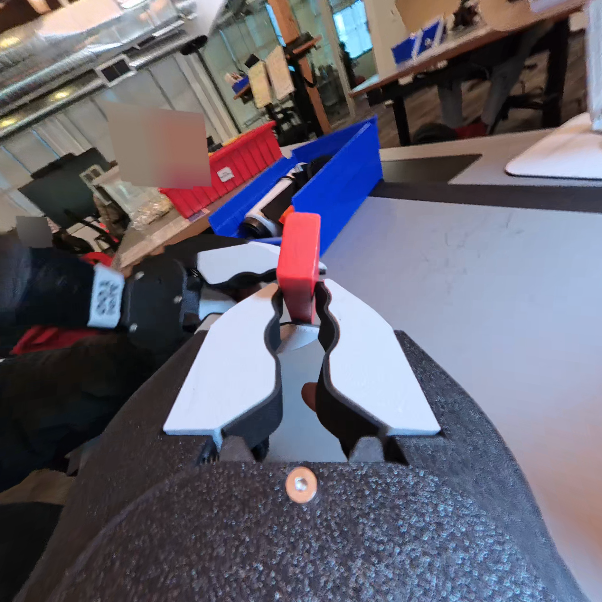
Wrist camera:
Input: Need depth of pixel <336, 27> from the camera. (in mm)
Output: 4595 millimeters.
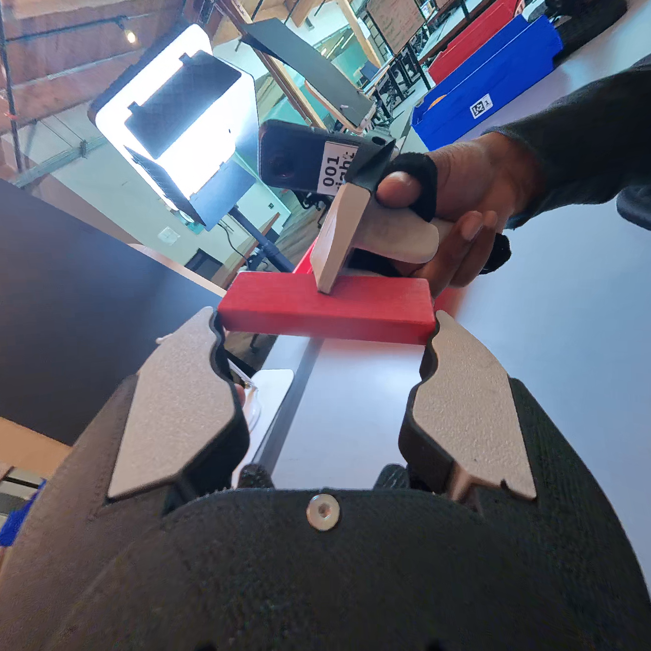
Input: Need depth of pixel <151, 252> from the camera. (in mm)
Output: 483 millimeters.
